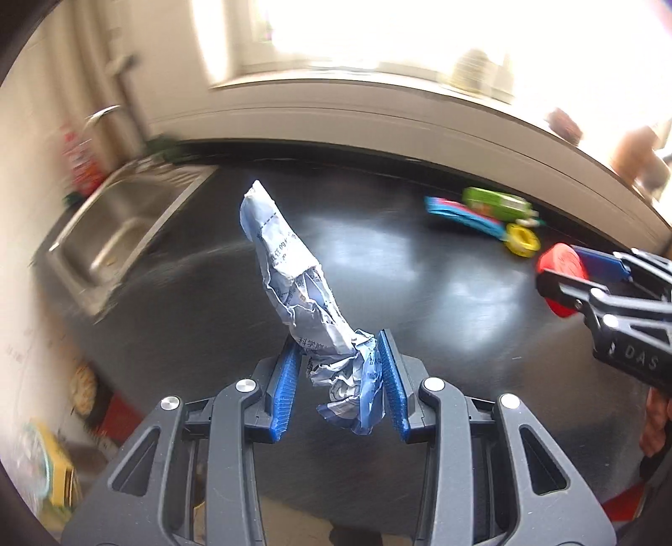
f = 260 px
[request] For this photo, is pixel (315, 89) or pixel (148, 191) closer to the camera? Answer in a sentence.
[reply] Pixel (315, 89) is closest.
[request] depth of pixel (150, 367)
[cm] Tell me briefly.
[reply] Close to 24.3cm.
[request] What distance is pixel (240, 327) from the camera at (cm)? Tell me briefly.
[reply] Approximately 27.7cm.
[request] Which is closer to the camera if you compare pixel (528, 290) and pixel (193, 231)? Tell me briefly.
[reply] Should be pixel (528, 290).
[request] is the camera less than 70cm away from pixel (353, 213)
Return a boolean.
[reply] true
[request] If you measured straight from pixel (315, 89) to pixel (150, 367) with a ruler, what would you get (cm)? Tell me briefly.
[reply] Around 48.2cm.
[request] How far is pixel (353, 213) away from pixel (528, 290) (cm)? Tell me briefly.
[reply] Just about 28.8cm.
